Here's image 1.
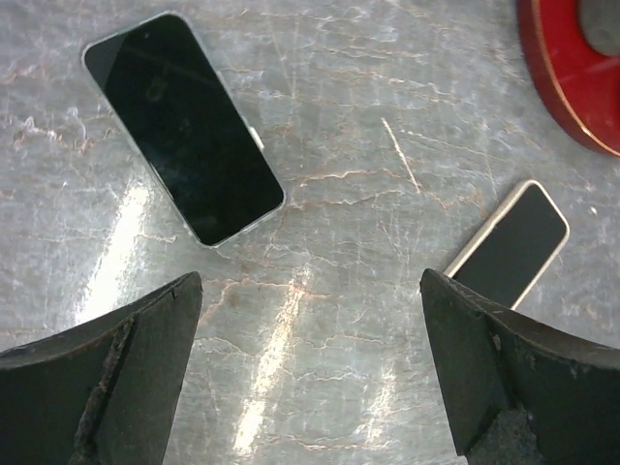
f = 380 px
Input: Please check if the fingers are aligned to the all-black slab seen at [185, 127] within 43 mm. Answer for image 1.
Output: no
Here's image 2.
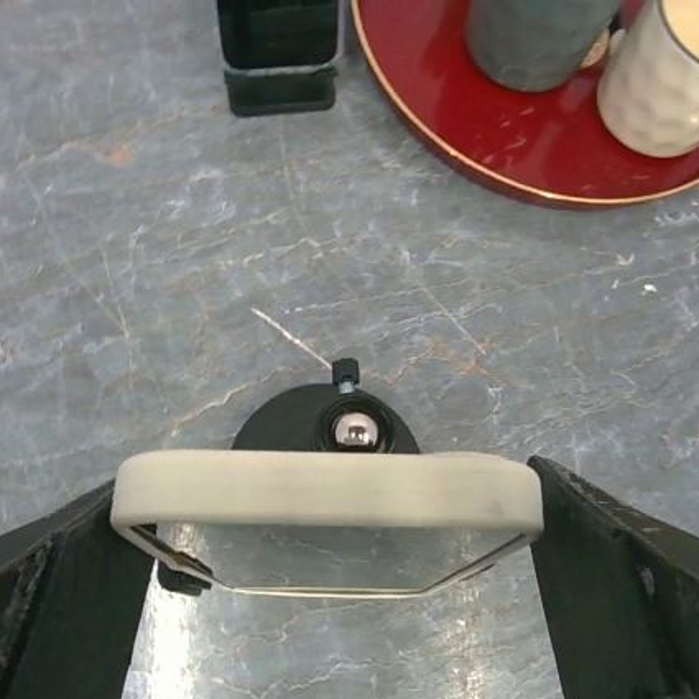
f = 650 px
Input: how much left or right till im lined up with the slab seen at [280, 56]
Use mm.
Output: left by 40 mm
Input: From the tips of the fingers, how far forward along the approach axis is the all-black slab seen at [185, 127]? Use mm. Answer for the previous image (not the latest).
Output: 133 mm
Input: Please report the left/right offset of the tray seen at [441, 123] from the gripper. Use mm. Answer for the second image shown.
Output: right by 62 mm
